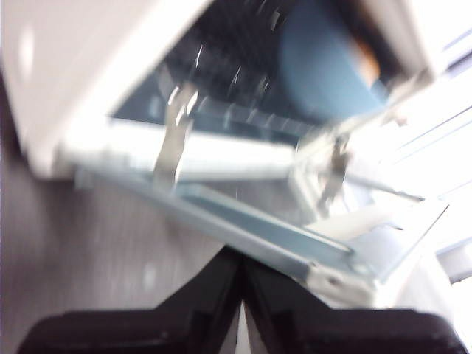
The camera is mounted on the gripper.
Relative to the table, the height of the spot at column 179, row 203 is 12 cm.
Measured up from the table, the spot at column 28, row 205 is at 0 cm.
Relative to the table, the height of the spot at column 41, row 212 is 0 cm.
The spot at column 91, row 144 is 6 cm above the table.
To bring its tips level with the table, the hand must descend 13 cm.
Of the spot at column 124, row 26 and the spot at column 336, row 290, the spot at column 336, row 290 is higher.
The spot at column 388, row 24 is 21 cm above the table.
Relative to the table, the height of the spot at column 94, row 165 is 7 cm.
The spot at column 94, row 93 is 10 cm above the table.
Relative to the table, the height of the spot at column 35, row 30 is 8 cm.
